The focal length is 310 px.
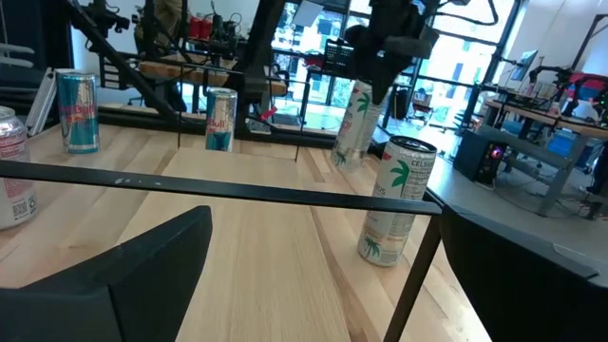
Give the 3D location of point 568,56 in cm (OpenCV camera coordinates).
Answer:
(297.0, -129.5, 341.4)

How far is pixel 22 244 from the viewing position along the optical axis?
31.0 centimetres

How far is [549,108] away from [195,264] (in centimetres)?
362.7

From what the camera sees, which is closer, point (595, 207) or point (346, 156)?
point (346, 156)

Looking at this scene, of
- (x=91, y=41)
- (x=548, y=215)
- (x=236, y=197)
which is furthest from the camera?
(x=548, y=215)

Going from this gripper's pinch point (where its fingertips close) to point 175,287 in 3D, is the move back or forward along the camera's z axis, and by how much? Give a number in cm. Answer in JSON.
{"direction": "back", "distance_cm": 3.1}

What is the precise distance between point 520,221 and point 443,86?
205.5 centimetres

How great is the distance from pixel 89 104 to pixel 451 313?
23.71 inches

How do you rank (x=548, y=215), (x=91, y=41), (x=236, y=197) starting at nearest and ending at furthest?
(x=236, y=197) < (x=91, y=41) < (x=548, y=215)

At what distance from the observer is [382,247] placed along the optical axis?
37.4cm

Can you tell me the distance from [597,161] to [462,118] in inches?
55.08

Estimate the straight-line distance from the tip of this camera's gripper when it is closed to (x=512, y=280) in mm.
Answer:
54

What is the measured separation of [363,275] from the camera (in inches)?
14.24

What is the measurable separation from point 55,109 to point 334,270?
677mm

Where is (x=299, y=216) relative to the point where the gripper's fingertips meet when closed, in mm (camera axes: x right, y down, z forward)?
(-15, 33, 258)

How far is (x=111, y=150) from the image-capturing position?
1.782 ft

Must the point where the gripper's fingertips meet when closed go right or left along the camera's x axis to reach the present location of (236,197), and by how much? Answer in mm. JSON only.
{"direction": "left", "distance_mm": 38}

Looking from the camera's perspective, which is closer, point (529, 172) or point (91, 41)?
point (91, 41)

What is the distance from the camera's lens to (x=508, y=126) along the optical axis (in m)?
3.209

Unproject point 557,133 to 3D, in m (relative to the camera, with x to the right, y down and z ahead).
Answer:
(2.282, -0.349, 2.739)

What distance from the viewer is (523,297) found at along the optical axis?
75mm

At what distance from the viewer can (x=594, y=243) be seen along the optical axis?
2314 millimetres

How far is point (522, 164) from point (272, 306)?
3.589m

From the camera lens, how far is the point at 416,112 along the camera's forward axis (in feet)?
13.261

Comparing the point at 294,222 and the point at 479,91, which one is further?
the point at 479,91

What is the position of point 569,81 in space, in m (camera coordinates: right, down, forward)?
(2.500, -0.855, 2.863)

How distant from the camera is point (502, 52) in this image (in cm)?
356.2
